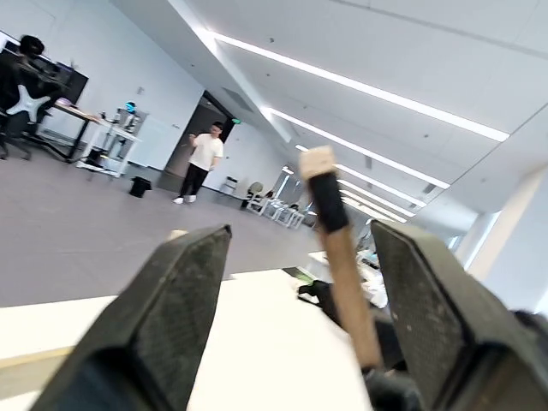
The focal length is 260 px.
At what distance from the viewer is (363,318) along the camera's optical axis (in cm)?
12.0

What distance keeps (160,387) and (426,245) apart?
0.238 ft

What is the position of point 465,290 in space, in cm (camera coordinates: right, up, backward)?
(3.9, -1.5, -5.6)

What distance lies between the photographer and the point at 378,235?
0.092m

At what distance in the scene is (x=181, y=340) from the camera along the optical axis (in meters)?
0.065

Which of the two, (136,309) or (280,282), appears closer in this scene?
(136,309)

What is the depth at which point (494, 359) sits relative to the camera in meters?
0.046

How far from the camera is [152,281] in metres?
0.059

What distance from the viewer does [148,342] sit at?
0.053 metres

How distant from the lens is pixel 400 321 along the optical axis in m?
0.077

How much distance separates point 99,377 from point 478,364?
7.0cm

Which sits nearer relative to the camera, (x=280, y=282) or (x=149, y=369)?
(x=149, y=369)

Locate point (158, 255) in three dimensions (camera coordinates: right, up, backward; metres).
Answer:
(-0.033, -0.009, -0.067)

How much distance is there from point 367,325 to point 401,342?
0.046 meters

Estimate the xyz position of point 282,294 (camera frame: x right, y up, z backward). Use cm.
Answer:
(-0.8, -24.4, -84.3)

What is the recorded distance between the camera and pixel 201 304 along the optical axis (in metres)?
0.076

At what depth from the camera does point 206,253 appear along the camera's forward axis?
79mm

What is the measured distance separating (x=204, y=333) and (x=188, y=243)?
2.9cm

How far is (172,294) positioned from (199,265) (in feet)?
0.046

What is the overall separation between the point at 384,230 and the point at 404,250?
0.050 ft

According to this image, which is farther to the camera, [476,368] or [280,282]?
[280,282]
